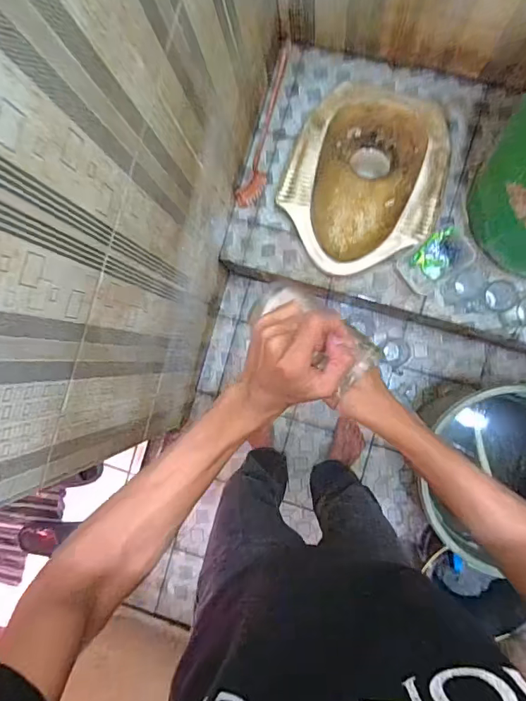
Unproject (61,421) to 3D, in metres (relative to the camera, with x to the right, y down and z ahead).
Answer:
(-0.307, 0.108, 0.695)

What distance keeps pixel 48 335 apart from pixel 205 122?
0.552m

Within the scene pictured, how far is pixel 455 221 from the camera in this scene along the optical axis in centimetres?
120.9

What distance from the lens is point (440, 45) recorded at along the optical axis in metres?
1.096

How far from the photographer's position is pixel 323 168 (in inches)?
47.64

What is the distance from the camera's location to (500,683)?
202mm

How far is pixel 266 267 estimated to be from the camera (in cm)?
127.8

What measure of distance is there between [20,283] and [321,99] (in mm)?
1015

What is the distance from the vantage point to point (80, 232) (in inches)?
23.49

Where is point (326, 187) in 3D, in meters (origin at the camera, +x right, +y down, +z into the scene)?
(0.171, -0.440, 1.231)

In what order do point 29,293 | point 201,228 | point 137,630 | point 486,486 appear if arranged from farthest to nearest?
point 137,630
point 201,228
point 29,293
point 486,486

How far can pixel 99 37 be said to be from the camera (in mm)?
523

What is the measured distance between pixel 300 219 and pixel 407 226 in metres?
0.275

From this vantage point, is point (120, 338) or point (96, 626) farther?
point (120, 338)

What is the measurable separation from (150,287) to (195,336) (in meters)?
0.435

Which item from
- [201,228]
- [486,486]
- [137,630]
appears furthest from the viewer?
[137,630]

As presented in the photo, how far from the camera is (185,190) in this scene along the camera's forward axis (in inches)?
35.18

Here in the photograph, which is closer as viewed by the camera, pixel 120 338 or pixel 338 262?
pixel 120 338

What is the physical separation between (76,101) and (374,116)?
36.85 inches

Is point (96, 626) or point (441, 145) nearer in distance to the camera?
point (96, 626)

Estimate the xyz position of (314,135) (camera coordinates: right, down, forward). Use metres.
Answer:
(0.133, -0.562, 1.188)

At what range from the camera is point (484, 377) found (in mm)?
1362

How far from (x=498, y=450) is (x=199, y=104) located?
3.820 feet
